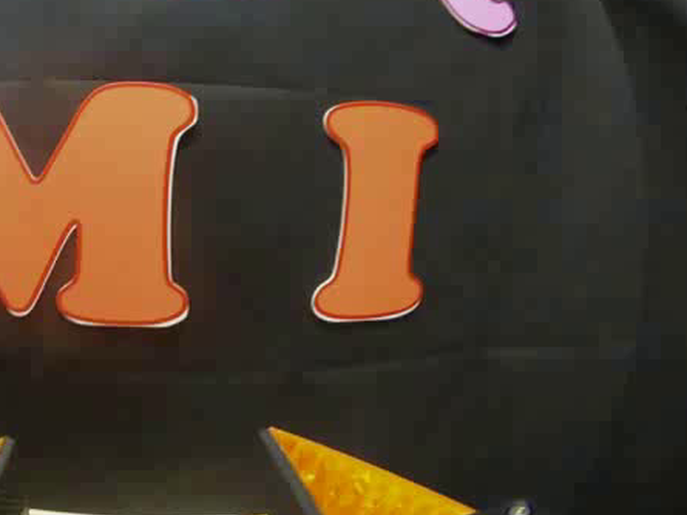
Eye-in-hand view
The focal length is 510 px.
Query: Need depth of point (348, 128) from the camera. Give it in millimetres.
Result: 560 mm
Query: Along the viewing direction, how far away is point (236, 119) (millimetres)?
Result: 508 mm
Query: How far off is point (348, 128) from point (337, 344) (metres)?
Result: 0.286 m
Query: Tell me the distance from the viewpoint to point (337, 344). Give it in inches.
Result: 23.4 in
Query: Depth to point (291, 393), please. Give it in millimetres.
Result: 585 mm
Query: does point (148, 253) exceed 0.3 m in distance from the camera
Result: yes
